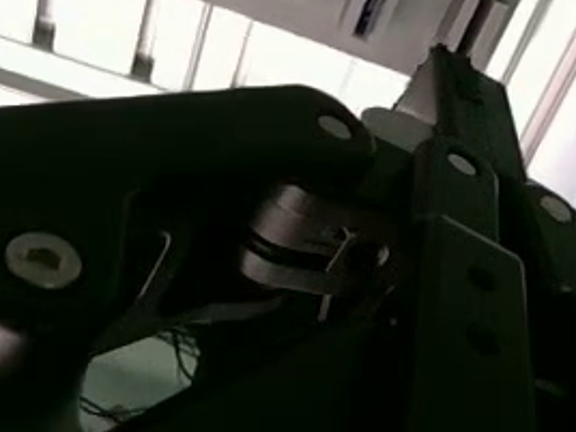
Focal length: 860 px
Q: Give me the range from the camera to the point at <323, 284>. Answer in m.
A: 0.117 meters
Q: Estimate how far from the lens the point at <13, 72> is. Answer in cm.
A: 35.9 centimeters
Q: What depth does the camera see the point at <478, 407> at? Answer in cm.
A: 7.8 centimeters
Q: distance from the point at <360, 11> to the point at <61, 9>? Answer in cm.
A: 12.3 centimeters
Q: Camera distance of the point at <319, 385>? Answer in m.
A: 0.084 meters
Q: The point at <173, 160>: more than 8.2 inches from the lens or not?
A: No
